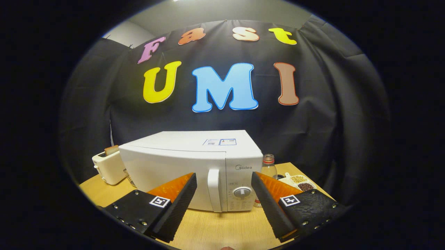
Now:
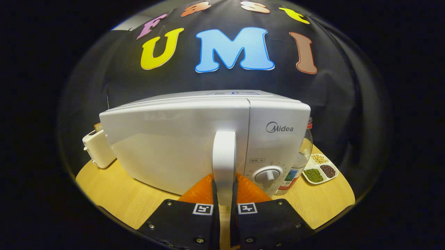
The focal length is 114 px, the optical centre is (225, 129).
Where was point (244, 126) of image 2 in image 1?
[223, 167]
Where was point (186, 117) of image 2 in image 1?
[192, 161]
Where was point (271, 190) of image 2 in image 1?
[249, 202]
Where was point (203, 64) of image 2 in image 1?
[198, 104]
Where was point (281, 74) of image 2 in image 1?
[265, 108]
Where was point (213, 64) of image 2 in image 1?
[207, 105]
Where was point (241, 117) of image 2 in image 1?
[221, 162]
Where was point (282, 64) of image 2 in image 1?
[266, 101]
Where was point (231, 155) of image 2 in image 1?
[216, 182]
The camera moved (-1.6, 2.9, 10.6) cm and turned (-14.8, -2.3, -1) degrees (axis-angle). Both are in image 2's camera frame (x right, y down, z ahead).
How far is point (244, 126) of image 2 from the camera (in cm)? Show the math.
Match in image 1: (223, 167)
Lens distortion: too large to triangulate
Depth ≈ 11.0 cm
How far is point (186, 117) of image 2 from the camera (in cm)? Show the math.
Match in image 1: (192, 161)
Lens distortion: too large to triangulate
Depth ≈ 11.0 cm
